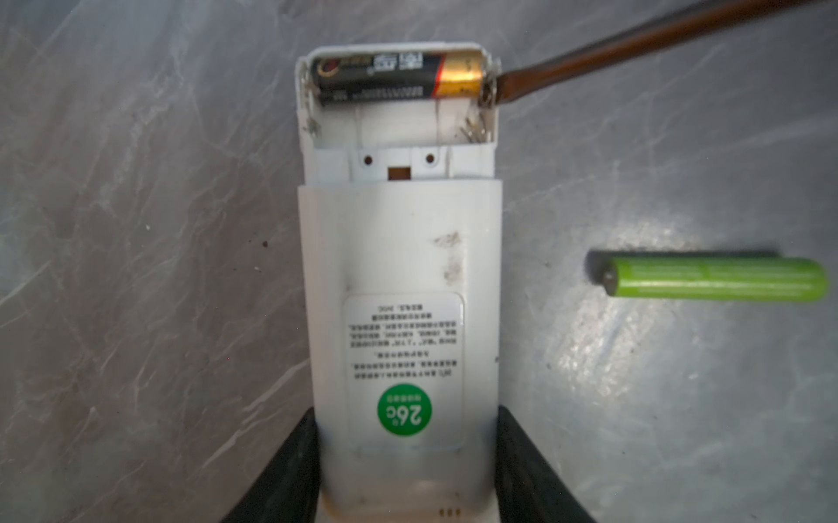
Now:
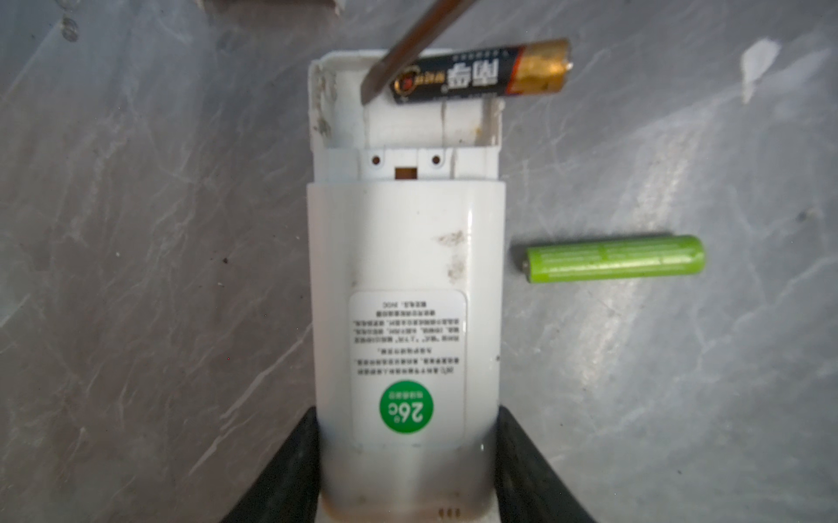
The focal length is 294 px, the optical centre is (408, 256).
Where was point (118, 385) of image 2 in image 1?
[135, 366]
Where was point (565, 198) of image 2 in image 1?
[658, 206]
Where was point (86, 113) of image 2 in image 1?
[127, 74]
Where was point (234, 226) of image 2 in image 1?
[279, 207]
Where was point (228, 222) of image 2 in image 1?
[273, 203]
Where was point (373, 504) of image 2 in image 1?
moved
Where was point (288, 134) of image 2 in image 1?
hidden
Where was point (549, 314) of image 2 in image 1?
[623, 331]
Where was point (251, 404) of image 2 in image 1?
[278, 399]
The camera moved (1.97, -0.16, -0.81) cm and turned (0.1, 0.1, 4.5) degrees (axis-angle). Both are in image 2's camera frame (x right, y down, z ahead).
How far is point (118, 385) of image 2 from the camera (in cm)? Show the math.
Match in image 1: (135, 366)
Lens distortion: small
Without the rotation = (135, 366) rotated by (-0.1, -0.1, -4.5) degrees = (143, 388)
Parallax in x = 143 - 118 = 25 px
Pixels from centre = 143 - 408 = -265 px
Depth = (focal length · move right - pixels from centre · move ahead) / parallax = (294 · 1.97 - (-265) · (-0.81)) / 25 = (579.18 - 214.65) / 25 = 364.53 / 25 = 14.6 cm
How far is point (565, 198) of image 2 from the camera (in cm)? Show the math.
Match in image 1: (658, 206)
Lens distortion: small
Without the rotation = (658, 206) rotated by (-0.1, -0.1, -4.5) degrees = (652, 187)
Parallax in x = 652 - 565 = 87 px
Pixels from centre = 652 - 408 = 244 px
Depth = (focal length · move right - pixels from centre · move ahead) / parallax = (294 · 1.97 - 244 · (-0.81)) / 87 = (579.18 - (-197.64)) / 87 = 776.82 / 87 = 8.9 cm
